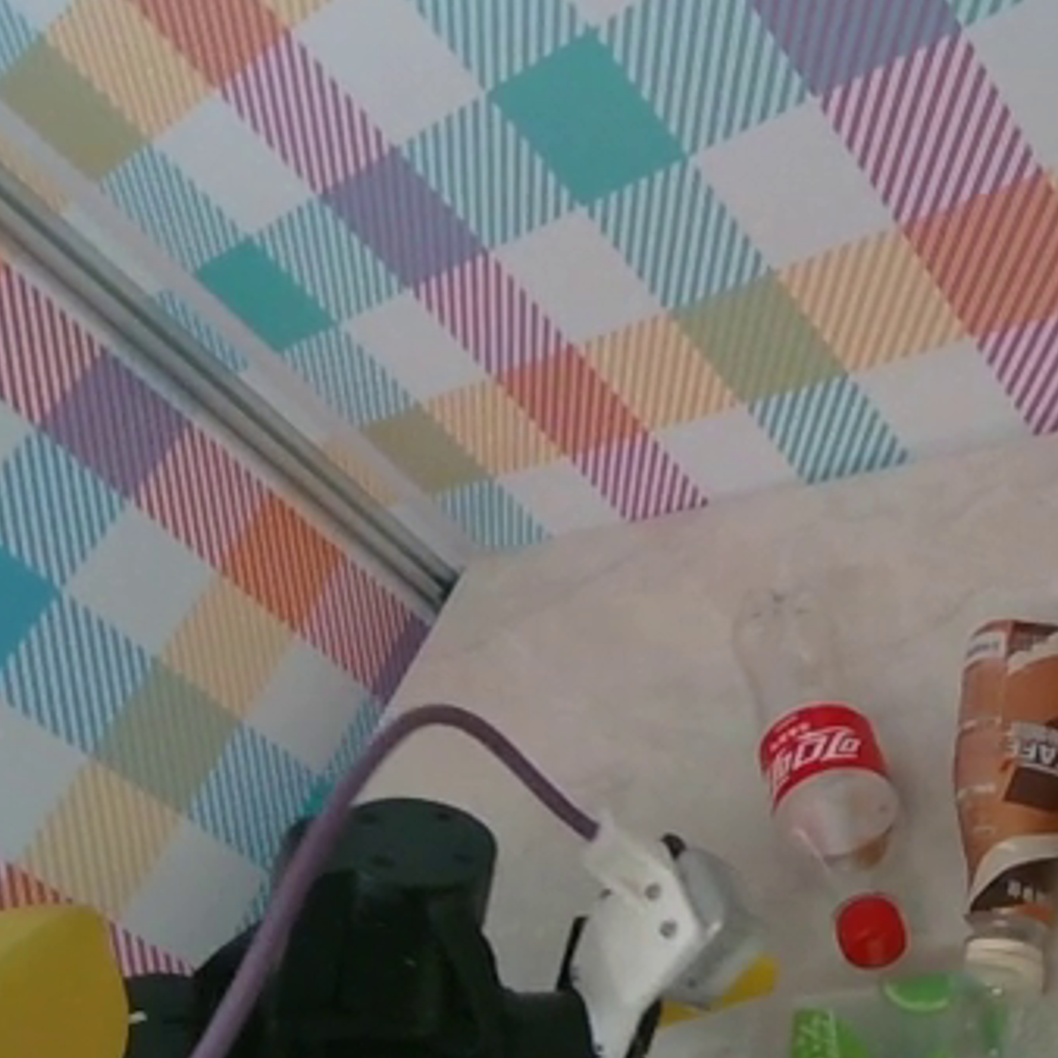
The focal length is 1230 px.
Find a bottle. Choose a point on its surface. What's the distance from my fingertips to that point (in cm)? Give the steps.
Where the fingertips would meet: at (728, 962), depth ≈ 9.3 cm
Bottle: at (824, 768), depth ≈ 59.5 cm
Ahead = object depth − fingertip depth = 59.5 − 9.3 = 50.2 cm
Right of the fingertips ≈ 5.5 cm
Down from the fingertips ≈ 9.5 cm
Total distance = √(ahead² + right² + down²) = √(50.2² + 5.5² + 9.5²) = 51.4 cm
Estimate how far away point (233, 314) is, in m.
0.943
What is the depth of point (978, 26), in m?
0.577
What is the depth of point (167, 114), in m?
0.799
